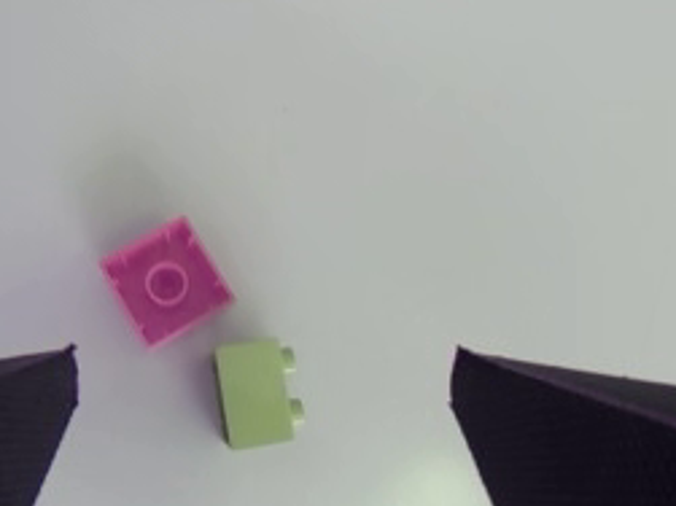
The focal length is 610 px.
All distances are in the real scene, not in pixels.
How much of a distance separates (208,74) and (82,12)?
2.35 inches

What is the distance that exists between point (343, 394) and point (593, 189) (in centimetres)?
14.4

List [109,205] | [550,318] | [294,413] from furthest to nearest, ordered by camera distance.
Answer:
[550,318]
[109,205]
[294,413]

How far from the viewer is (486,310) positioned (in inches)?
9.13

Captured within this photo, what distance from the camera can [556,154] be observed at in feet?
0.840

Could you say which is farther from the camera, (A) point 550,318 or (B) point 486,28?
(B) point 486,28

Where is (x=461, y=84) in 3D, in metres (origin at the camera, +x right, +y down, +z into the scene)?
(0.054, -0.071, 0.251)

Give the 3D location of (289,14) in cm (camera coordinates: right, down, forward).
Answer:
(-1.9, -9.8, 23.8)

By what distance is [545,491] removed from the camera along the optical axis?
0.078 m

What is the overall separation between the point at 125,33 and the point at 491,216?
0.163 meters

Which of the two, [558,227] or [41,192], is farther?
[558,227]

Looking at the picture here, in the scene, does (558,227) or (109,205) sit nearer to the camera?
(109,205)

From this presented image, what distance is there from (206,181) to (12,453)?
0.149 meters

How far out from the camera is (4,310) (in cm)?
18.7

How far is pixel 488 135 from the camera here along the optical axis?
249mm

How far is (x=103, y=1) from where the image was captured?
0.219 m

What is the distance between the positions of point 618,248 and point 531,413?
199 millimetres

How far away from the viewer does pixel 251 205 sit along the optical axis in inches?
8.56

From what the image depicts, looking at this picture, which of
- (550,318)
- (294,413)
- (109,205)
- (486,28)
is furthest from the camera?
(486,28)

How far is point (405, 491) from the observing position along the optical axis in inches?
8.26

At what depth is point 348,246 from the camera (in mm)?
223

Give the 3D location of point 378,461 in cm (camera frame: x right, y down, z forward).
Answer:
(1.5, 7.4, 21.0)

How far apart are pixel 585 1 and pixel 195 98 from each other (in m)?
0.210
